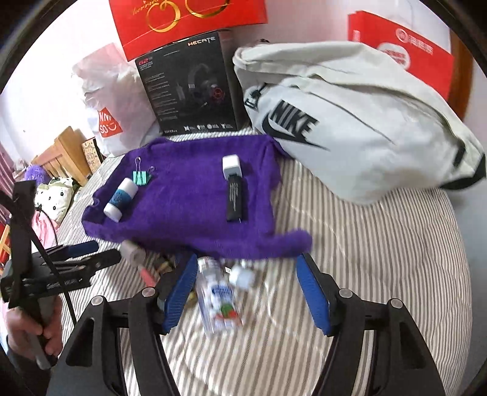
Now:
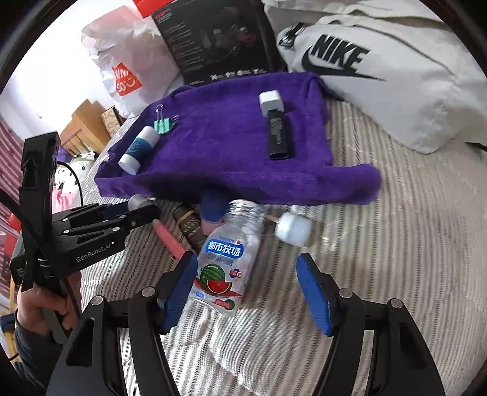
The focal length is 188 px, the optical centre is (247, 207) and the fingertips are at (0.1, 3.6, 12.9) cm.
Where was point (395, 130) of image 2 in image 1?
[336, 189]
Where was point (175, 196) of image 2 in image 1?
[153, 248]
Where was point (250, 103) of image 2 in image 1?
[216, 163]
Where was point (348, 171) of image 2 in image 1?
[285, 238]
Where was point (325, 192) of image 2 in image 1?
[266, 253]
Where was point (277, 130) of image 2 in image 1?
[234, 197]
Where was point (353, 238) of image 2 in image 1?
[288, 285]
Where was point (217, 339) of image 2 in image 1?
[191, 356]
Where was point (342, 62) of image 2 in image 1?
[295, 129]
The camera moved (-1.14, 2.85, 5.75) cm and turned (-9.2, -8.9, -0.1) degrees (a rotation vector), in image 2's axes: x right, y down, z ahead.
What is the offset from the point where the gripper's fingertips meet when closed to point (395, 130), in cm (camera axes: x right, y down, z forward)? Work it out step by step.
Same point in image 1: (336, 189)
Lens distortion: too large to triangulate
Estimated depth ≈ 15.4 cm
Right of the camera ≈ 17.2 cm
Down from the camera ≈ -8.9 cm
Offset = (right, down, depth) − fingertips = (17.2, -8.9, 15.4) − (0.1, 3.6, 12.9) = (17.1, -12.5, 2.5) cm
Is that point where the fingertips would close? no
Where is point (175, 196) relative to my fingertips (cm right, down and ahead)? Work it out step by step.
Same point in image 1: (153, 248)
Lens distortion: too large to triangulate
Estimated depth ≈ 18.9 cm
Right of the camera ≈ -7.7 cm
Down from the camera ≈ -1.2 cm
Offset = (right, down, depth) − fingertips = (-7.7, -1.2, 18.9) − (0.1, 3.6, 12.9) = (-7.8, -4.8, 6.0) cm
Is that point where the fingertips would close? no
